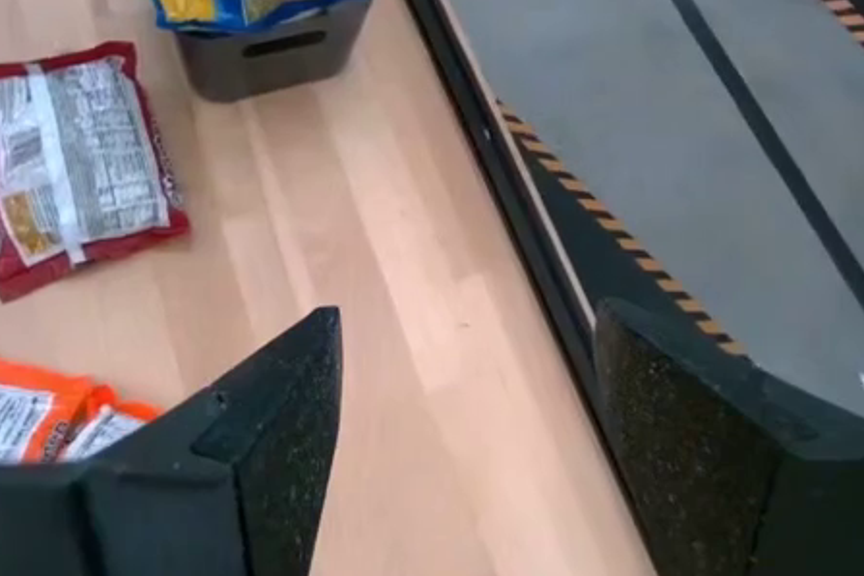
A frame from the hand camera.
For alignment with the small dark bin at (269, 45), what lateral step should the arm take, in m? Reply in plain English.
In the left-right direction, the small dark bin at (269, 45) is displaced from the claw by 0.099 meters to the left.

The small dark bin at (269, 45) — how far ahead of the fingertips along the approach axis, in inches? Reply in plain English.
Projected onto the approach axis, the distance from the fingertips to the small dark bin at (269, 45) comes to 13.0 inches.

